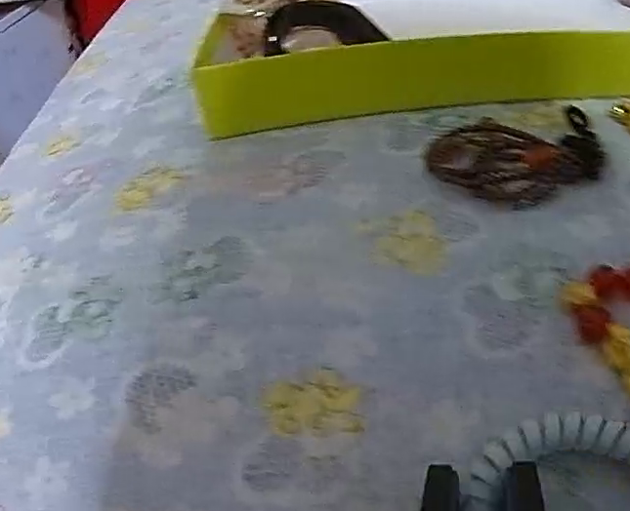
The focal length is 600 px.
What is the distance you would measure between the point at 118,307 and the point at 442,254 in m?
0.104

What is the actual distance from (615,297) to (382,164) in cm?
9.8

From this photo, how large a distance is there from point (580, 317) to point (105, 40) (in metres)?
0.382

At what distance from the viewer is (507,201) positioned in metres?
0.188

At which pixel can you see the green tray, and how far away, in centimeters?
(487, 86), 23.1 centimeters

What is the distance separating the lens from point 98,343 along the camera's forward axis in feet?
0.585

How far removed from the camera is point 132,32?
0.394 meters

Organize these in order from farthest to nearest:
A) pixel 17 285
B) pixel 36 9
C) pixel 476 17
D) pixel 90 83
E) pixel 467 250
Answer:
pixel 36 9
pixel 90 83
pixel 476 17
pixel 17 285
pixel 467 250

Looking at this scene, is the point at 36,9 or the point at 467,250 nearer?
the point at 467,250

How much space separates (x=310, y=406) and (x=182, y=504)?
0.133 feet

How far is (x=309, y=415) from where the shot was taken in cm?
14.5

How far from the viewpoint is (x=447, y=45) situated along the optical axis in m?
0.219

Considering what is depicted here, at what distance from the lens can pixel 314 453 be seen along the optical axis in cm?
13.7

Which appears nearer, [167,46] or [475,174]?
[475,174]

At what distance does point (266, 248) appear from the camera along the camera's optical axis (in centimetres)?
19.4

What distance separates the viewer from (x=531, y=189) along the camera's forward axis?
0.186 metres

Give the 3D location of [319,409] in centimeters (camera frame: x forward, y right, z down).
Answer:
(14.5, 0.0, 3.8)

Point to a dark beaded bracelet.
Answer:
(497,164)

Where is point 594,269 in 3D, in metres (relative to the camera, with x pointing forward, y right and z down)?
(0.154, 0.077, 0.003)
